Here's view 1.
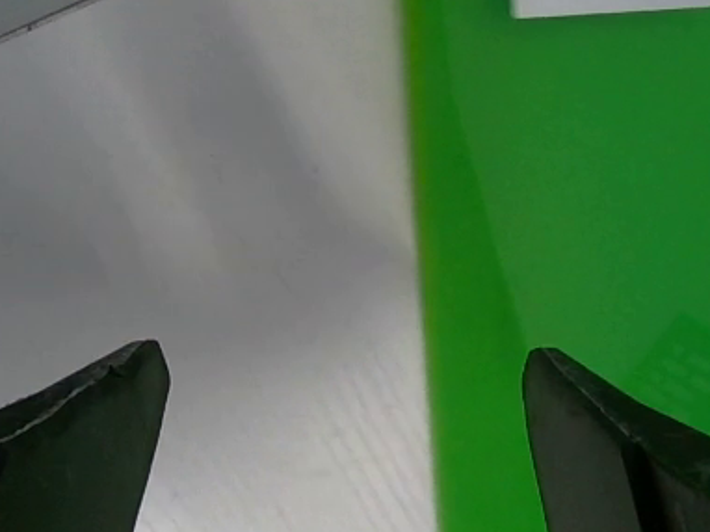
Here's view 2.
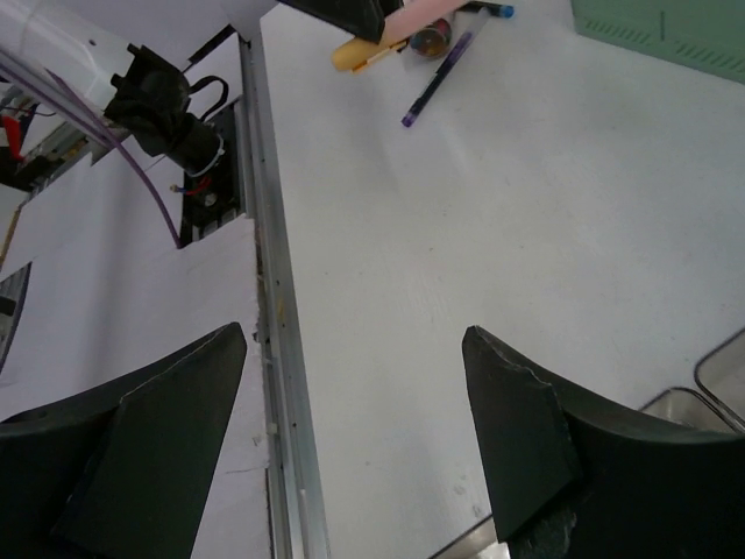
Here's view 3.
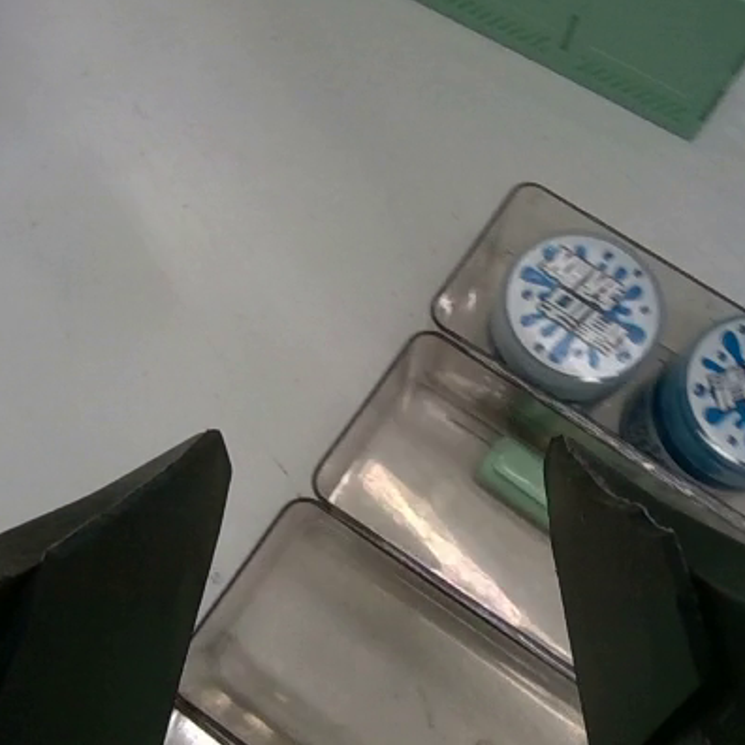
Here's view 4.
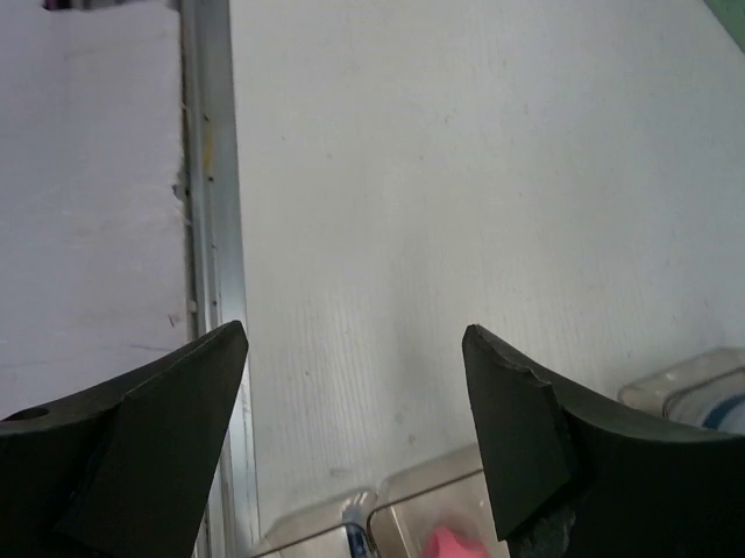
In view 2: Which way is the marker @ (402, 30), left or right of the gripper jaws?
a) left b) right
b

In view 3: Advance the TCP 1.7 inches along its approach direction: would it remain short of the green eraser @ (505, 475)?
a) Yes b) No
a

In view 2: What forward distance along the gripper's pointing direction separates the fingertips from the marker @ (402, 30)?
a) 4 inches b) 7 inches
b

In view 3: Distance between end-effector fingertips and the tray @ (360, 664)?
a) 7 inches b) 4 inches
a

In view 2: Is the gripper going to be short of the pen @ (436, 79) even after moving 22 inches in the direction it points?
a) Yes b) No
b

